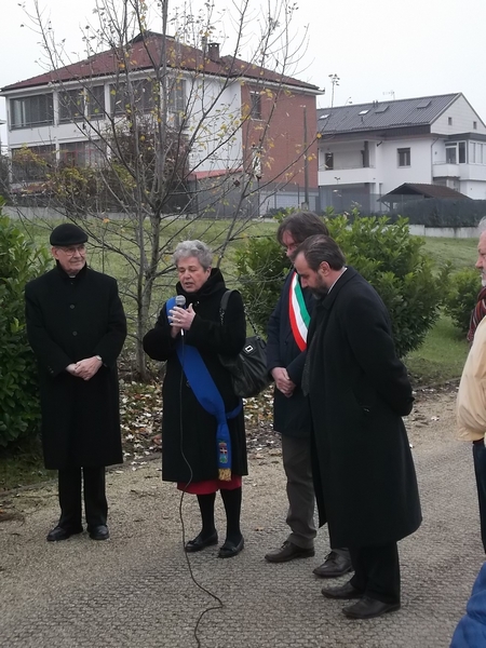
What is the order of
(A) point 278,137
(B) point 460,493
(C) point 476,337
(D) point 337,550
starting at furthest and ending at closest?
1. (A) point 278,137
2. (B) point 460,493
3. (D) point 337,550
4. (C) point 476,337

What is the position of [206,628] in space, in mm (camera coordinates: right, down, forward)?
(-185, 1557, 4664)

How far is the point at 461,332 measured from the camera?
17812mm

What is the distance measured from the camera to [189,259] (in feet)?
18.7

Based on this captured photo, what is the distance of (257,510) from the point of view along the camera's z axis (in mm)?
6844

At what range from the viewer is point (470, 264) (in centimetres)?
3017

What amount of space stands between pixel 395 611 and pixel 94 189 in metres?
6.89

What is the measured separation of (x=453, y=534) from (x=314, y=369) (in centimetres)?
211

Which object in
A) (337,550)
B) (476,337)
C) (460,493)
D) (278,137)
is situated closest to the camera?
(476,337)

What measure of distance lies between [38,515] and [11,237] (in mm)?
2357

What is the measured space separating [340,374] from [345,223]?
8.10m

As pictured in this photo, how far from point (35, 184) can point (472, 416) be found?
7.62 metres

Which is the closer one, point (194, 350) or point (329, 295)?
point (329, 295)

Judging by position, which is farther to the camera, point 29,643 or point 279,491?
point 279,491

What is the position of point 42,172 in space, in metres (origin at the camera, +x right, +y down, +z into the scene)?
(-2.30, -1.75, 10.48)

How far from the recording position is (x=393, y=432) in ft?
15.5

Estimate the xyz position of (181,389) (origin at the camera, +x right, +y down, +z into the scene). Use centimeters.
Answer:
(-39, 42, 579)

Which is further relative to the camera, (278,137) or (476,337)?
(278,137)

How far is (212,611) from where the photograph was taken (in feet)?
16.0

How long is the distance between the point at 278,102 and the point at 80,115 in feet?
7.20

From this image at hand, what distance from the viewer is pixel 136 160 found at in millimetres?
9602

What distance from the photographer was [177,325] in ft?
18.4

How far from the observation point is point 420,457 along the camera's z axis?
8.55m
